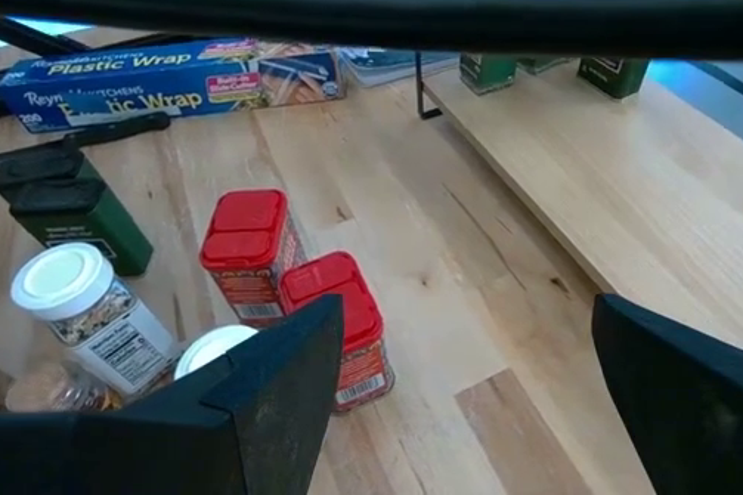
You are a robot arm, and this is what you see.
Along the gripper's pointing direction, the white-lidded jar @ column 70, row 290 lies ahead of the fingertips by 13 cm.
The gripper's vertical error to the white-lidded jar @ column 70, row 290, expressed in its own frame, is 6 cm down.
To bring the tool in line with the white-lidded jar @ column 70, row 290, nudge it left.
